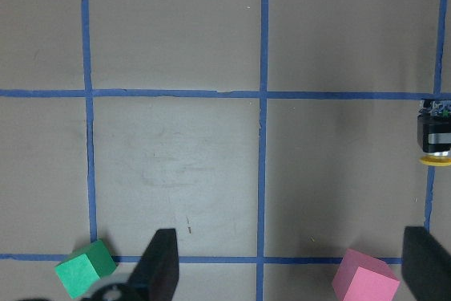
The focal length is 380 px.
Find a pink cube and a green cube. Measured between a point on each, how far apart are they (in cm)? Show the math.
Pink cube: at (365, 285), depth ≈ 48.0 cm
Green cube: at (90, 263), depth ≈ 48.2 cm
Gap in the image plane ≈ 35.6 cm
Depth gap = 48.2 - 48.0 = 0.2 cm
Total distance = sqrt(gap in the image plane^2 + depth gap^2) = sqrt(35.6^2 + 0.2^2) = 35.6 cm
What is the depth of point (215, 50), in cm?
50.3
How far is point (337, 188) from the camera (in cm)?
52.7
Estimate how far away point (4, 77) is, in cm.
50.4
